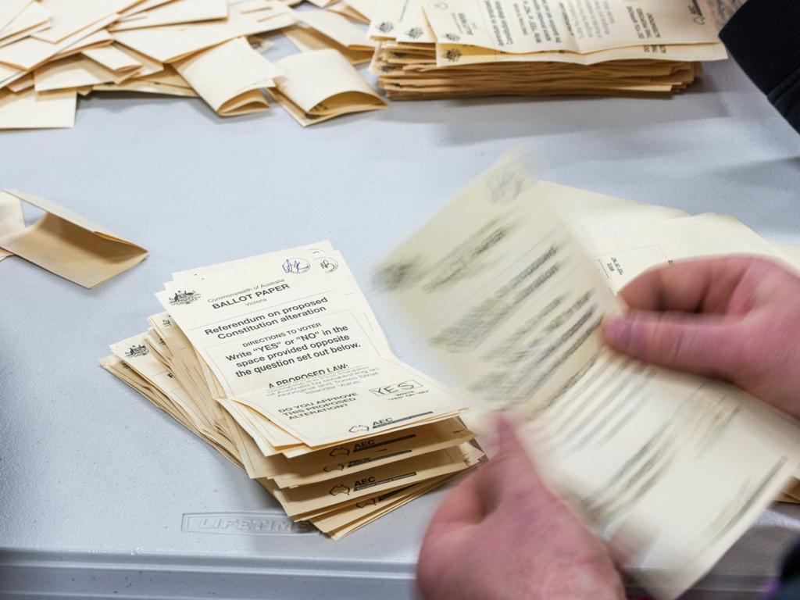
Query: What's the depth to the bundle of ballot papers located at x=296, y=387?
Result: Along the camera's viewing axis, the bundle of ballot papers located at x=296, y=387 is 669 mm out.
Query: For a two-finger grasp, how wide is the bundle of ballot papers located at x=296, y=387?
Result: From the image, the width of the bundle of ballot papers located at x=296, y=387 is estimated at 103 mm.
